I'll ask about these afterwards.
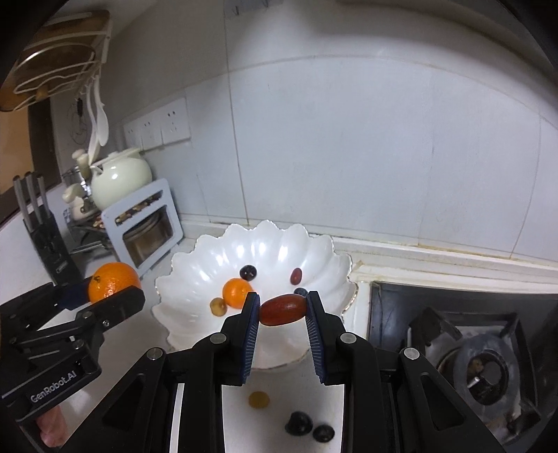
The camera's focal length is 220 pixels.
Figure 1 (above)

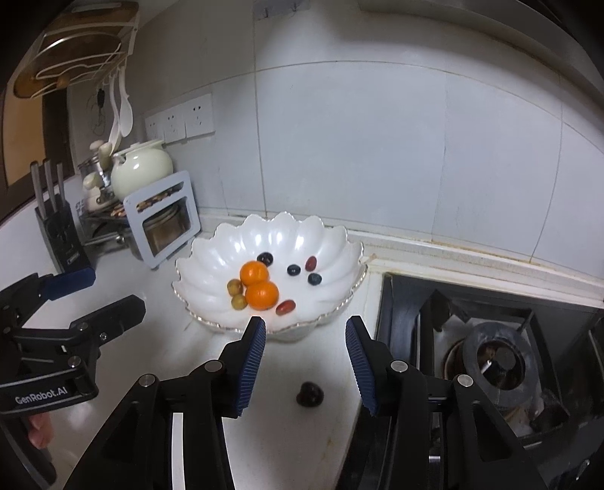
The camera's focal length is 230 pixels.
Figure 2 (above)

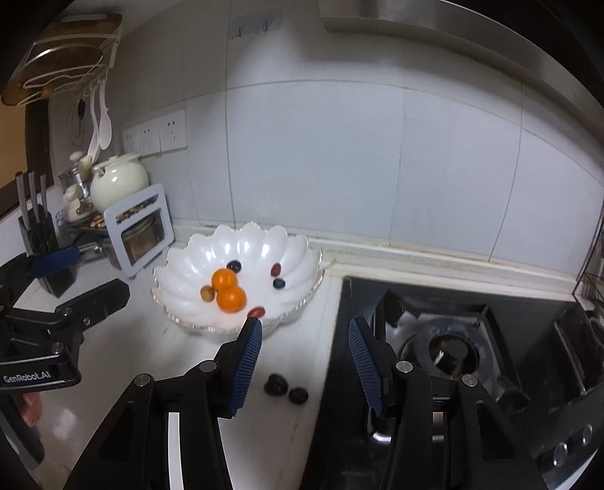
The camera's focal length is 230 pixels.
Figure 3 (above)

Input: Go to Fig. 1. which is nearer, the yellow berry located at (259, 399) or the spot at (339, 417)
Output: spot at (339, 417)
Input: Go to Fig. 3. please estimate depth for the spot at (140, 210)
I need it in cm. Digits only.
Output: 42.2
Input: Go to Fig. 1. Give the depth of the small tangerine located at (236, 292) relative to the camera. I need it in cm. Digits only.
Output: 29.1
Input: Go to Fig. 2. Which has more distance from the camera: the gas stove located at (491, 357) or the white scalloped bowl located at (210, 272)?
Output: white scalloped bowl
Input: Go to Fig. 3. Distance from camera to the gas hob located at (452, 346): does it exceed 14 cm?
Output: Yes.
